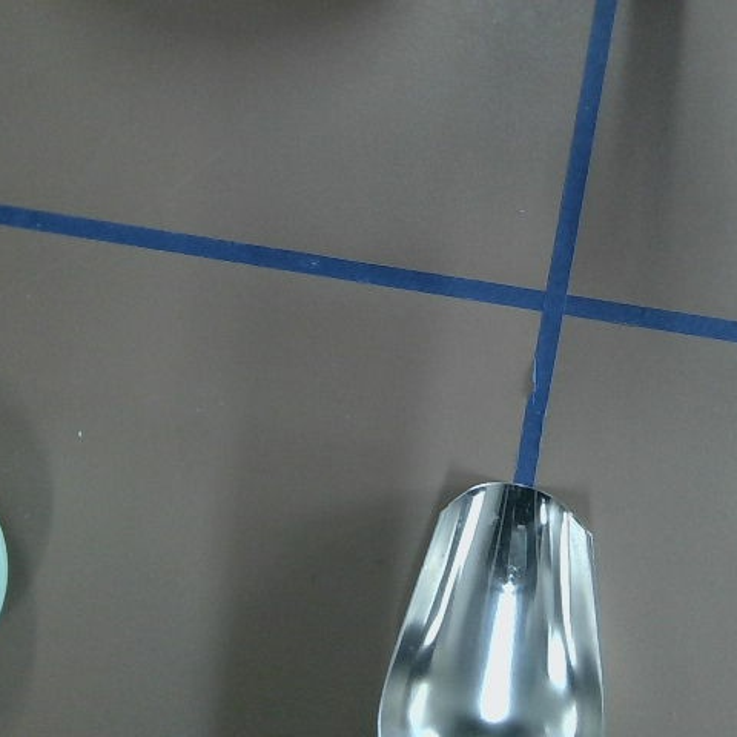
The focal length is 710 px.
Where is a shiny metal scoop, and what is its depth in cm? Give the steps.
Position in the image: (496, 656)
Endpoints: (409, 609), (594, 609)
Apparent size = 594 − 409 = 185 px
Physical size ≈ 8.5 cm
Distance from the camera = focal length × physical size / apparent size = 710 × 8.5 / 185 = 32.6 cm
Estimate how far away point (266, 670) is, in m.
0.348
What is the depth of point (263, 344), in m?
0.348
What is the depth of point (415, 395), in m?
0.345
